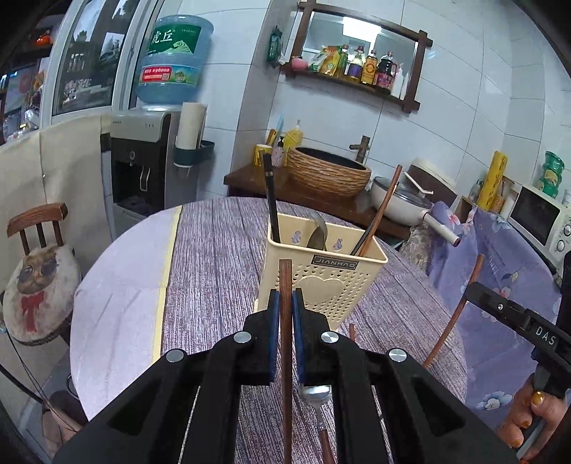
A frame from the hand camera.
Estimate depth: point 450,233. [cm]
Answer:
62.6
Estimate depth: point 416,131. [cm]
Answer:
95.6
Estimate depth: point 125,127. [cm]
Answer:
56.5
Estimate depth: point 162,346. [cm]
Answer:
22.7
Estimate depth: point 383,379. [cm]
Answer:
6.1
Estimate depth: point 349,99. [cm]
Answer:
96.4
